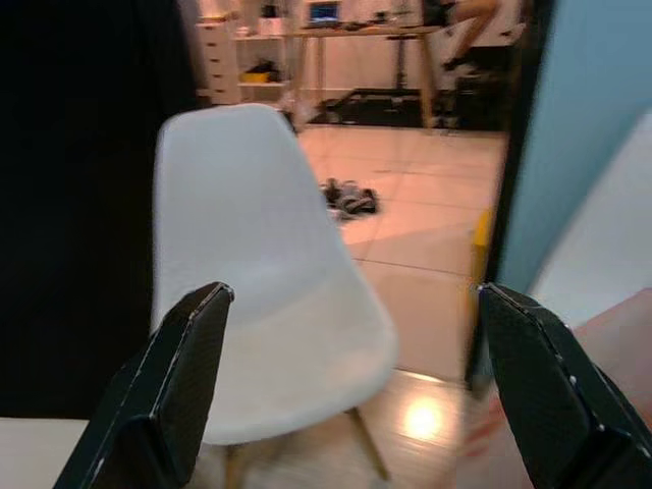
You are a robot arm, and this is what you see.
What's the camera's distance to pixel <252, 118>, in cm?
89.2 cm
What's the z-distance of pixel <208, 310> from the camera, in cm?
9.6 cm
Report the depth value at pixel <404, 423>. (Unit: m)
1.059 m
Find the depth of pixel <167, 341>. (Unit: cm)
7.9 cm
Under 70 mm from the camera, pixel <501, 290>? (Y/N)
N
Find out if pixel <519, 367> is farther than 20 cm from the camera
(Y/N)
N
